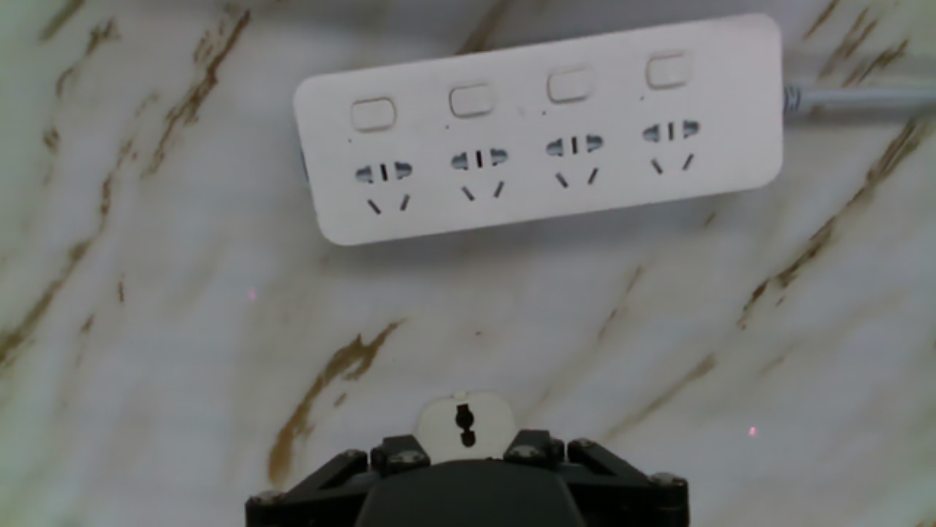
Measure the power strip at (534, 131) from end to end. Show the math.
Physical span ≈ 20.7 cm
Endpoints: (306, 164), (782, 96)
Apparent span = sqrt((782 - 306)^2 + (164 - 96)^2) = 481 px
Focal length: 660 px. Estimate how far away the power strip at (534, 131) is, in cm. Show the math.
Depth = focal length * physical span / apparent span = 660 * 20.7 / 481 = 28.4 cm
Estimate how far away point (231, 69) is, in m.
0.301
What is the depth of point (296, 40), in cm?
29.8
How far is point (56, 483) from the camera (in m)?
0.351
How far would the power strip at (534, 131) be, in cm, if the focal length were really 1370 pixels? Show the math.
Depth = focal length * physical span / apparent span = 1370 * 20.7 / 481 = 59.0 cm
